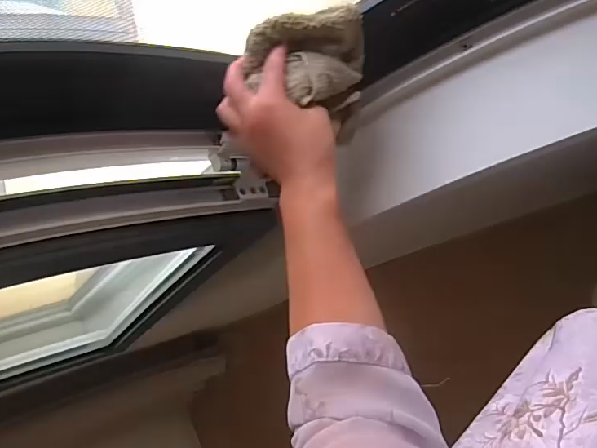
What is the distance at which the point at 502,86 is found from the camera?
17.25 inches

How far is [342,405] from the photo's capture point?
35.1cm

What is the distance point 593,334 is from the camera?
23.4cm

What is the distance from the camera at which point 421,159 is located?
50.5cm

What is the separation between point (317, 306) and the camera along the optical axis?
40.0 cm

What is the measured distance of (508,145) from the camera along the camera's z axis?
1.451 ft

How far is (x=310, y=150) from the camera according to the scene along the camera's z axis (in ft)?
1.342

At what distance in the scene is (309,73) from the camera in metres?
0.436

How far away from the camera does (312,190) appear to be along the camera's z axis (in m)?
0.406
